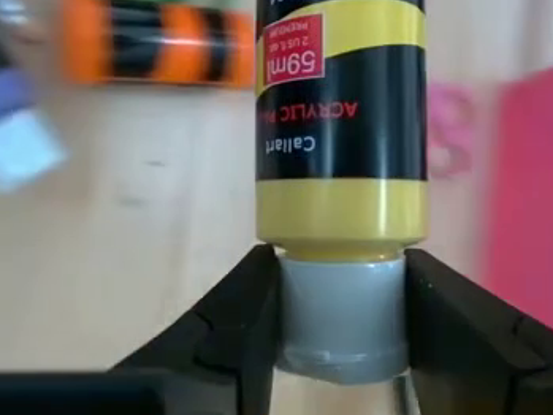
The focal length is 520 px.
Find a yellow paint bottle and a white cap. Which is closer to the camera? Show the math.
Yellow paint bottle: at (343, 205), depth ≈ 8.7 cm
White cap: at (11, 149), depth ≈ 17.4 cm
Comparison: 8.7 < 17.4
Closer: yellow paint bottle
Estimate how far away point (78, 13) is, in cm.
18.2
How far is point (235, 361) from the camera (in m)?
0.061
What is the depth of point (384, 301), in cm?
9.1
